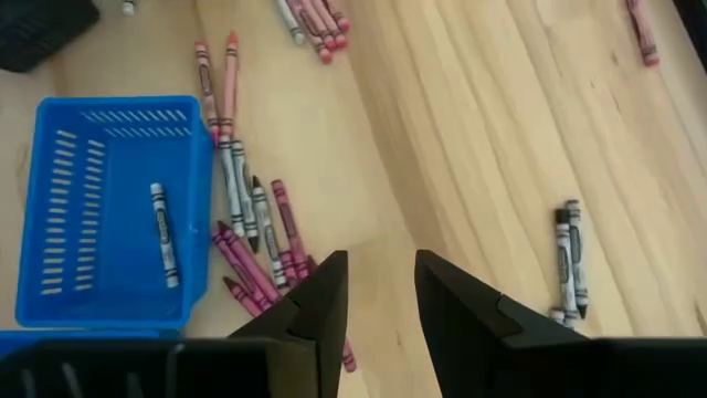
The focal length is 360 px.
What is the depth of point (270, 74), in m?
0.30
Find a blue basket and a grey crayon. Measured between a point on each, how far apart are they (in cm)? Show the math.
Blue basket: pixel (66, 210), depth ≈ 26.0 cm
Grey crayon: pixel (162, 234), depth ≈ 27.8 cm
Difference across the image ≈ 6.5 cm
Depth difference = 27.8 - 26.0 = 1.8 cm
Straight-line distance = √(difference across the image² + depth difference²) = √(6.5² + 1.8²) = 6.7 cm
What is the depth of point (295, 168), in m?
0.29
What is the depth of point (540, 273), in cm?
27.6
